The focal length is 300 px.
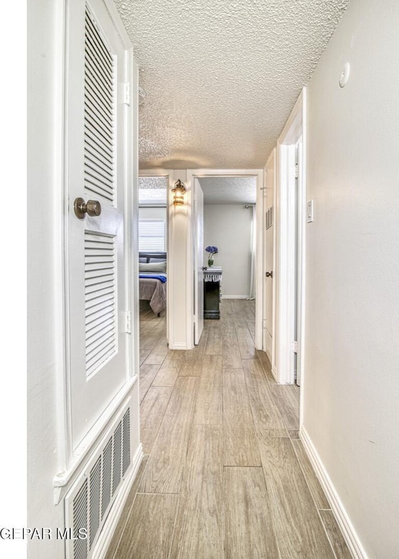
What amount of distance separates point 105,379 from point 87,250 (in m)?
0.49

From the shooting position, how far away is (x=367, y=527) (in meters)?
0.98

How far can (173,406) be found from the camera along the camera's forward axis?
2168mm

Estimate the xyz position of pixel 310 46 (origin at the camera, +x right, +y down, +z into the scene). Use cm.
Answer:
(52, -109, 142)

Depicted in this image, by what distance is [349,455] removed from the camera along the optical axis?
113 cm

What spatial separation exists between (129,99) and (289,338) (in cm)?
206

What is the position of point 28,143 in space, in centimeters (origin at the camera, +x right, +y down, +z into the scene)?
(-38, -30, 67)

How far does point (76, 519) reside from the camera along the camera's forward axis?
2.85 feet

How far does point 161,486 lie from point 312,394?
0.88m

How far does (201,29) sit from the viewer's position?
131 cm

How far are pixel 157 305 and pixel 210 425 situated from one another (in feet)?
12.6

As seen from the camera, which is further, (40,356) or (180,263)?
(180,263)

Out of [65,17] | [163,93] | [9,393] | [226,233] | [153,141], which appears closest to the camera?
[9,393]

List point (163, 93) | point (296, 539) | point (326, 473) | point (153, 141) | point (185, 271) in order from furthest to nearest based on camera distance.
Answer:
point (185, 271), point (153, 141), point (163, 93), point (326, 473), point (296, 539)

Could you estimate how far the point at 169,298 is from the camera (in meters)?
3.58

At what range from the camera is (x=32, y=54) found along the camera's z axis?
2.22 feet

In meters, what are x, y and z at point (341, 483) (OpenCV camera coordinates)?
(0.56, 0.80, 1.19)

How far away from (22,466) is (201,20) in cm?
164

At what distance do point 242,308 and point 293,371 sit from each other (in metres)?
3.60

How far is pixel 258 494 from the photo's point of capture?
134 cm

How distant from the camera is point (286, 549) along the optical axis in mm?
1087

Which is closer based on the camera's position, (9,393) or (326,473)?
(9,393)

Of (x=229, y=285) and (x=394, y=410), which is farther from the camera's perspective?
(x=229, y=285)
